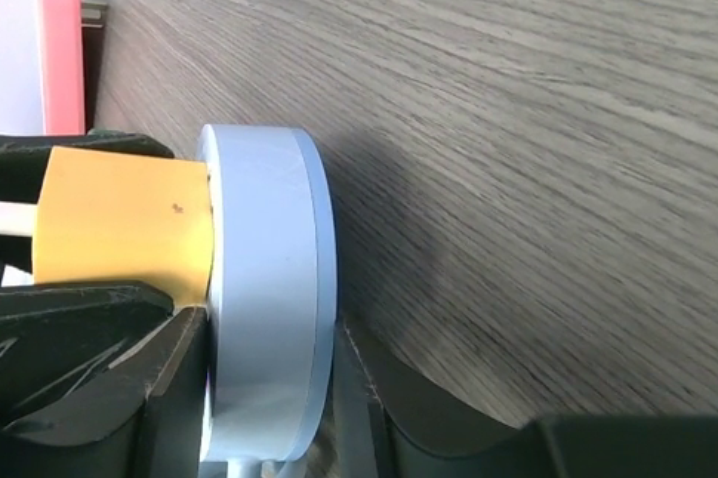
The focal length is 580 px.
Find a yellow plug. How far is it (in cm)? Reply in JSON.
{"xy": [120, 216], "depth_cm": 13.8}
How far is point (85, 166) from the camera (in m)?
0.149
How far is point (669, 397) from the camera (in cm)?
10.1
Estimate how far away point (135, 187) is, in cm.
14.5
